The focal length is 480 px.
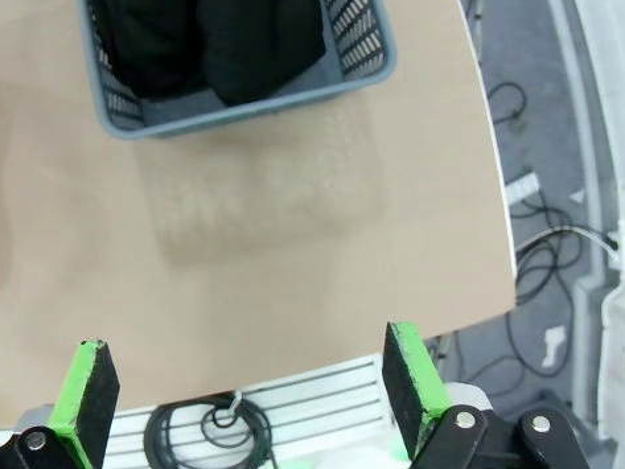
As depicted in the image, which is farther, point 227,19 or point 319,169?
point 319,169

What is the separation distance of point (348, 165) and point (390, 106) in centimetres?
7.5

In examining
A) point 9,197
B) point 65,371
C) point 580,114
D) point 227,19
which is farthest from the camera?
point 580,114

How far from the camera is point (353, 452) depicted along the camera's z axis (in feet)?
2.13

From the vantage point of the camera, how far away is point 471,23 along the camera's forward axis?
1373 millimetres

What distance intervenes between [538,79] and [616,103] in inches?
11.40

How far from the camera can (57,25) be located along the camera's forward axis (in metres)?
0.41

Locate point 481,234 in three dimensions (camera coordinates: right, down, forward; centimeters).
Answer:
(18.3, 0.1, 50.0)

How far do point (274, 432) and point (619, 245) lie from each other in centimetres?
140.9

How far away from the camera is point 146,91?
1.205 ft

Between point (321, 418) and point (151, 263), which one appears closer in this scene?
point (151, 263)

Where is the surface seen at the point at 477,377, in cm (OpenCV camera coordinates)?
(55.9, 47.7, 151.1)

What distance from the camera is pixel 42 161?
422 millimetres

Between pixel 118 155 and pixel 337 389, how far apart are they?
424mm

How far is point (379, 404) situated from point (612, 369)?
133.1 cm

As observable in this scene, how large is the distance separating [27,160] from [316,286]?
319 mm

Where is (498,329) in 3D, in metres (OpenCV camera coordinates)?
(0.621, 0.315, 1.502)

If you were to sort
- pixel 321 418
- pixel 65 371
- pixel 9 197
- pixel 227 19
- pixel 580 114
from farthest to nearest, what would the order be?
1. pixel 580 114
2. pixel 321 418
3. pixel 65 371
4. pixel 9 197
5. pixel 227 19

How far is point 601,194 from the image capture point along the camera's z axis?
148.0 centimetres

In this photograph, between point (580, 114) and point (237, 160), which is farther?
point (580, 114)

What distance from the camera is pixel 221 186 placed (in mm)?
453

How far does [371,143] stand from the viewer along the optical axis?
1.542ft

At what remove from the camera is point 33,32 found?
0.40 meters
